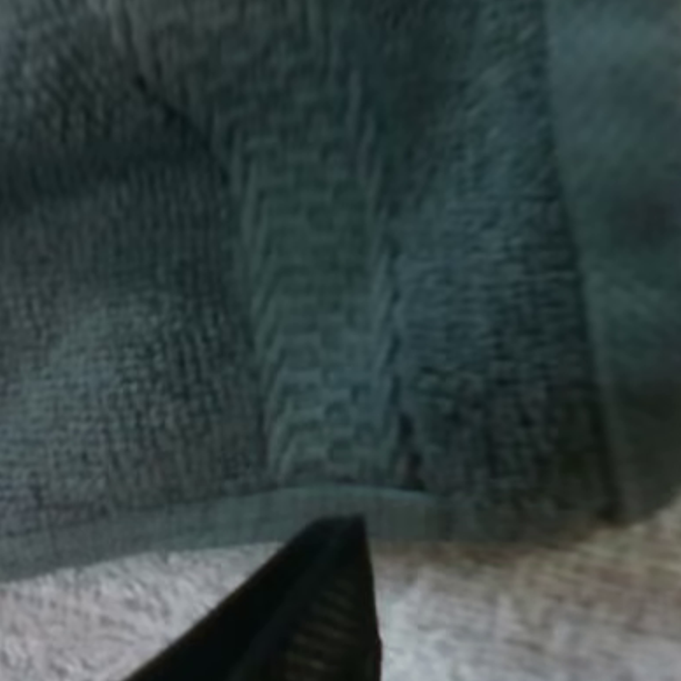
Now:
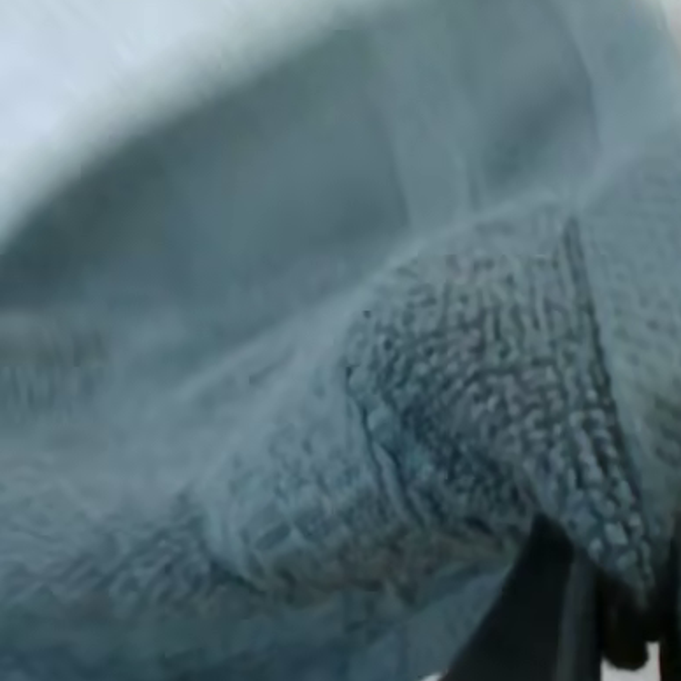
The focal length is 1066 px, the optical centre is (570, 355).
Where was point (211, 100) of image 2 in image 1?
out of view
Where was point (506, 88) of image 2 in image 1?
out of view
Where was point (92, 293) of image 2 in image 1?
out of view
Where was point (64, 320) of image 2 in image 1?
out of view
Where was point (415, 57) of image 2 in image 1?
out of view
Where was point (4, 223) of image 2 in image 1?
out of view
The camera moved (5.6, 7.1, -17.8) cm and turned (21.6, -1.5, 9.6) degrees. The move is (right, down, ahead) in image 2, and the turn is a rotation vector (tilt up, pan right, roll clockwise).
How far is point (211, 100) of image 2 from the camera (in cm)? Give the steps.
In image 1: out of view, so can't triangulate
Depth by eye ≈ 35.7 cm
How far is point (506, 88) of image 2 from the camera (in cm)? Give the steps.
In image 1: out of view, so can't triangulate
Depth by eye ≈ 33.9 cm
